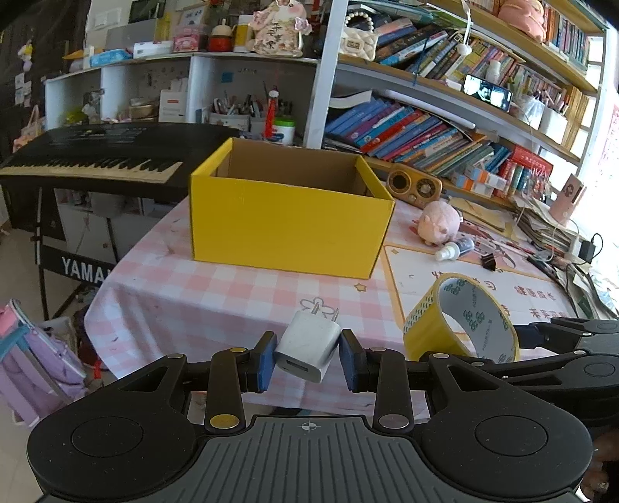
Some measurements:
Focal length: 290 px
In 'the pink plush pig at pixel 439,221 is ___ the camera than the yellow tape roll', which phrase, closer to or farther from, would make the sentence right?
Farther from.
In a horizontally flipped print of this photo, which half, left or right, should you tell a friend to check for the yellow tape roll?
Left.
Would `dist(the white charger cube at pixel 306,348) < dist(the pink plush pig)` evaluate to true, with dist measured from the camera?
Yes.
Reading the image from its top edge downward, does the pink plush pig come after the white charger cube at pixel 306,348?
No.
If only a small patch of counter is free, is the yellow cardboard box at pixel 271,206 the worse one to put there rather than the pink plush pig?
Yes.
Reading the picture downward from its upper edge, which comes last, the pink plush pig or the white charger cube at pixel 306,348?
The white charger cube.
